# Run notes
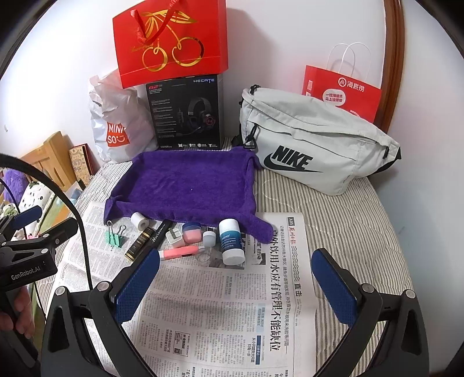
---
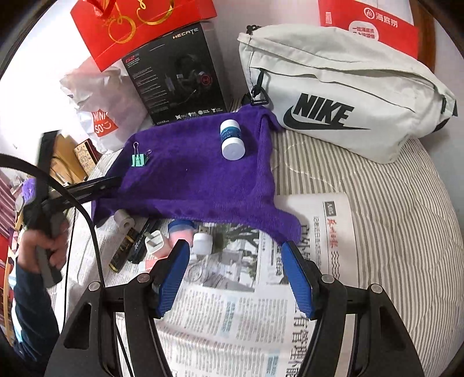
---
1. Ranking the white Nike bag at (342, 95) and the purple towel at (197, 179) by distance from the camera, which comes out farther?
purple towel
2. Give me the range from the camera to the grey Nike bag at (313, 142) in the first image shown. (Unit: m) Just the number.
0.346
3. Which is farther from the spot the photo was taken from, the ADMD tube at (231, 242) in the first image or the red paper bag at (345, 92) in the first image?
red paper bag
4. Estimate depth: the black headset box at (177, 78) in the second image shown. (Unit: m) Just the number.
0.314
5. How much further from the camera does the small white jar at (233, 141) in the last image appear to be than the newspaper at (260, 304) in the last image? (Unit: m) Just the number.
0.098
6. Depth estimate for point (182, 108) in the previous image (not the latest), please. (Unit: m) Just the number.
0.437
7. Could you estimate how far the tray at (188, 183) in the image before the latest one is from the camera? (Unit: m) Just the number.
0.420
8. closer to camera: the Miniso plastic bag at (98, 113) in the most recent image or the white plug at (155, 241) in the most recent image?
white plug
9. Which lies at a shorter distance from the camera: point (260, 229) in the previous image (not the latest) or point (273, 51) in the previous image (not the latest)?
point (260, 229) in the previous image (not the latest)
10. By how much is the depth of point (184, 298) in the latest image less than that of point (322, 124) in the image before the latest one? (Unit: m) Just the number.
0.174
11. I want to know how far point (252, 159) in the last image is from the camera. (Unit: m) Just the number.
0.277
